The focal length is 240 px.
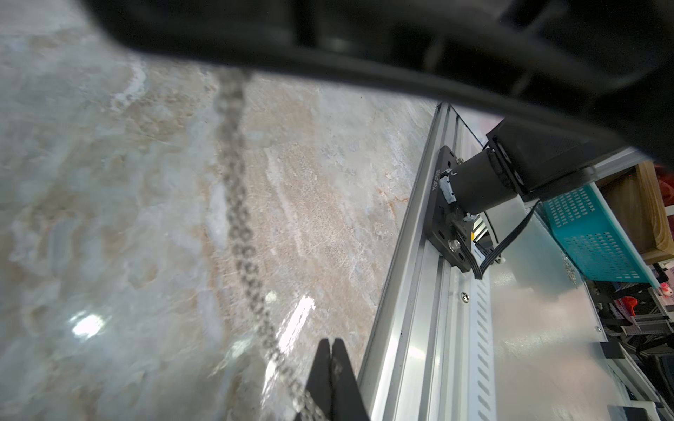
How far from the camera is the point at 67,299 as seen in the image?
0.285 feet

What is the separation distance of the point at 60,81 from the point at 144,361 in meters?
0.129

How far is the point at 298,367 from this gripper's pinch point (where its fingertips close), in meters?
0.043

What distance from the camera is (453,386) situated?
18.8cm

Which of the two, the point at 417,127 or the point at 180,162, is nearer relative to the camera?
the point at 180,162

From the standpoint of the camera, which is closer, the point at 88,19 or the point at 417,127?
the point at 88,19

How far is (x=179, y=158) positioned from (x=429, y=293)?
0.217 meters

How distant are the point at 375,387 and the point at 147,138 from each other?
0.189 meters

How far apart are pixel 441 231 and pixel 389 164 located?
0.293 ft

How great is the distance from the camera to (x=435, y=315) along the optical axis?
0.685ft

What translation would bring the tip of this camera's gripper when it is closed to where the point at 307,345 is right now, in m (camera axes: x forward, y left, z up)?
(0.037, 0.014, -0.019)

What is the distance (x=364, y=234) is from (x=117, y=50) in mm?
192

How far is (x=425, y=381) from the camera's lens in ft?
0.567

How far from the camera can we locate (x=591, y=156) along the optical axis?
207mm

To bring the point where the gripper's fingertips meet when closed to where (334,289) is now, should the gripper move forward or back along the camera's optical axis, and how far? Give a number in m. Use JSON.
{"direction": "forward", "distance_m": 0.062}

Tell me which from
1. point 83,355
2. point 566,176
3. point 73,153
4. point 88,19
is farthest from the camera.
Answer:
point 566,176

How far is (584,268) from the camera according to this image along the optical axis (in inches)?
24.50

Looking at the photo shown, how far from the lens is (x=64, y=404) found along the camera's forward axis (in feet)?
0.254

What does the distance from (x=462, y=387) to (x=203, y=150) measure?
25.5 centimetres

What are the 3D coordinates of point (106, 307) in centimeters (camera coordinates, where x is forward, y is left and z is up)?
(9.2, 8.9, -3.4)

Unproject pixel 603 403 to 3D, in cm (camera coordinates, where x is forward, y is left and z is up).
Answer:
(36.2, -41.9, -27.4)

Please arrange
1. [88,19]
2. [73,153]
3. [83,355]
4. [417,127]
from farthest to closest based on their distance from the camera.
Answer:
[417,127], [88,19], [73,153], [83,355]

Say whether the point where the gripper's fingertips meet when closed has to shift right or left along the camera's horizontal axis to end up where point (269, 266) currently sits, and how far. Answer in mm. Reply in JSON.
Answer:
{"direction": "left", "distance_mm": 37}

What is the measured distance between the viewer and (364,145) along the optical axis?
24.9 cm

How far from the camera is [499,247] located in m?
0.265

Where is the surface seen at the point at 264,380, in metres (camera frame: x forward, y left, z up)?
(0.114, 0.033, -0.075)

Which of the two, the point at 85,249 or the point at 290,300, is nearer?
the point at 85,249
